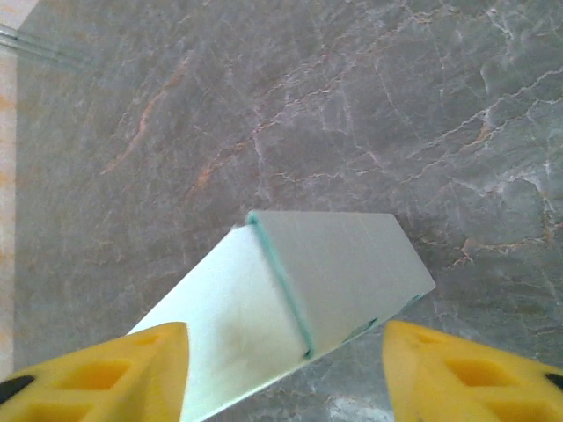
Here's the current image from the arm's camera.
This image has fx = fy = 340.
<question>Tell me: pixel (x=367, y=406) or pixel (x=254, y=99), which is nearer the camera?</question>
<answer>Pixel (x=367, y=406), by the look of it.</answer>
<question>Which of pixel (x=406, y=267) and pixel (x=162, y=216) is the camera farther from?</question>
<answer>Probably pixel (x=162, y=216).</answer>
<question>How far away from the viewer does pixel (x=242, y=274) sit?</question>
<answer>I'd say 95 millimetres.</answer>
